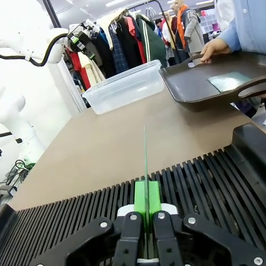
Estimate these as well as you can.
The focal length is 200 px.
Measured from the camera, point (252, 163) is 20.0 centimetres away.
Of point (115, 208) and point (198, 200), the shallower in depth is point (198, 200).
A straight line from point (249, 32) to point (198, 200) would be 43.7 centimetres long.
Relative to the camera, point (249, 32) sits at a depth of 39.6 centimetres.
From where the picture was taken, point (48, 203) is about 35.6 centimetres away.
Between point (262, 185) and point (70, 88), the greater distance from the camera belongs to point (70, 88).
